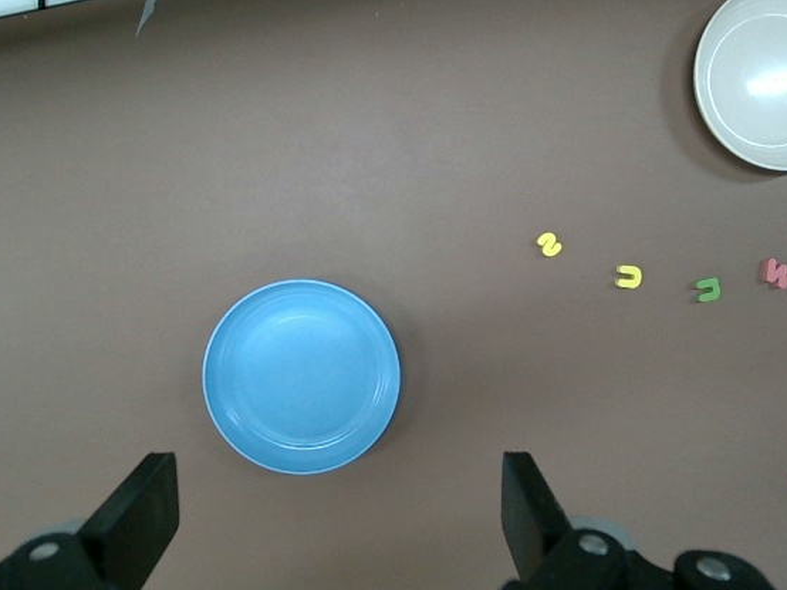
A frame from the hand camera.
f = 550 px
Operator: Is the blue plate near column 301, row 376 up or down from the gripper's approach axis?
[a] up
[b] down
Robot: b
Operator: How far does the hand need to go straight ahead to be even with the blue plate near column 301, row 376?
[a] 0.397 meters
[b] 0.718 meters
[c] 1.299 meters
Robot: a
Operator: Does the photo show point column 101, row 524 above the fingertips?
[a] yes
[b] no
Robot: b
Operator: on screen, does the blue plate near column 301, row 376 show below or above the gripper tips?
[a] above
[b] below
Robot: a
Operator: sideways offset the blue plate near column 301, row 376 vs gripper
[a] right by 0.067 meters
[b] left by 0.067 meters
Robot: b
